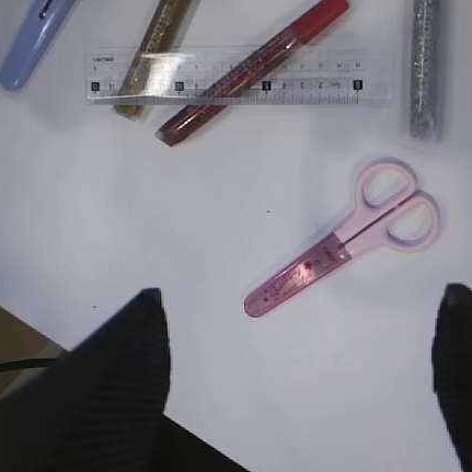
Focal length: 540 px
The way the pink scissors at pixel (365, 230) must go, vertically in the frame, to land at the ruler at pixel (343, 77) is up.
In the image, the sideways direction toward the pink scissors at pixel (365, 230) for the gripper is right.
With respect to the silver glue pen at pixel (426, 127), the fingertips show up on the left side of the frame.
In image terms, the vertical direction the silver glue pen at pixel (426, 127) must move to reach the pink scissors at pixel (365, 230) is down.
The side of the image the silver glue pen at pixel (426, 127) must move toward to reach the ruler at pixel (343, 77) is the left.
